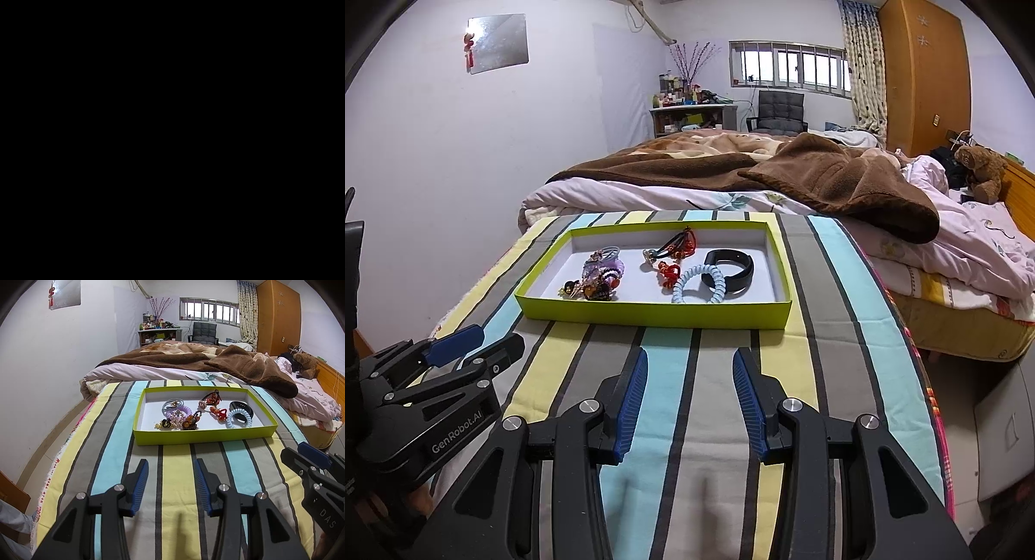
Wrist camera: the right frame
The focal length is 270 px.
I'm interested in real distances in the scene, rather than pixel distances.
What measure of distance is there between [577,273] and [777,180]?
51.4 centimetres

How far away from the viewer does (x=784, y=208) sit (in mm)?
543

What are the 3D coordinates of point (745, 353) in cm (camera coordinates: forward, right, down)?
(11.2, 2.5, 2.8)

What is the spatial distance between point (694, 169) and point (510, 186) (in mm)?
1075

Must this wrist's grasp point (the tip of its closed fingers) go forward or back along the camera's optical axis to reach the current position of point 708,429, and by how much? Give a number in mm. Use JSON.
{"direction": "forward", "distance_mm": 36}

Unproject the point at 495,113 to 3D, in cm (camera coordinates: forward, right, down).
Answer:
(86.3, -99.6, -90.8)

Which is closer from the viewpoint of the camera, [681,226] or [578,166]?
[681,226]

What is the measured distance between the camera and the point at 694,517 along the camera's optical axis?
0.12 meters

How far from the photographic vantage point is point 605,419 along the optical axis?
0.241 feet

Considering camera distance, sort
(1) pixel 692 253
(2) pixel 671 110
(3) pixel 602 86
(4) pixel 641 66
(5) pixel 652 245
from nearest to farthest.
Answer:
(1) pixel 692 253
(5) pixel 652 245
(3) pixel 602 86
(4) pixel 641 66
(2) pixel 671 110

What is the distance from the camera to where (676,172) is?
748 mm

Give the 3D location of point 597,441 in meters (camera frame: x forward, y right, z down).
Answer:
(0.066, -0.027, 0.045)

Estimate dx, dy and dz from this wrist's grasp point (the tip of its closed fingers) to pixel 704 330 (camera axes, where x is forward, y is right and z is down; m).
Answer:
(0.108, 0.014, 0.000)

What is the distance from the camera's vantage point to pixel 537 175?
4.188ft

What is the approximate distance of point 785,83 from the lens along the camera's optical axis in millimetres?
1887

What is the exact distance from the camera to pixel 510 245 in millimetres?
1235

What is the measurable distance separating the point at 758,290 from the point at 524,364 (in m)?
0.25

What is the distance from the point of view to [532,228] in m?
0.45

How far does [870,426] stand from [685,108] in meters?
2.67

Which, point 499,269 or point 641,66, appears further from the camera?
point 641,66

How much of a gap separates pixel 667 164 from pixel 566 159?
43.35 inches

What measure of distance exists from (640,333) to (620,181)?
61.8 centimetres

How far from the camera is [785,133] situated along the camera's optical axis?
190.4cm

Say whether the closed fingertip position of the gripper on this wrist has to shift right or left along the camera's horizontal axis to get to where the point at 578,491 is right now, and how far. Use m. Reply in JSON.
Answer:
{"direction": "left", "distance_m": 0.027}

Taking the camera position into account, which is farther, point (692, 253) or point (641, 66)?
point (641, 66)

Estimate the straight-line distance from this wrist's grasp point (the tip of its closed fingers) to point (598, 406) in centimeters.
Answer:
6.0

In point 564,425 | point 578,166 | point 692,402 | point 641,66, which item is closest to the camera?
point 564,425
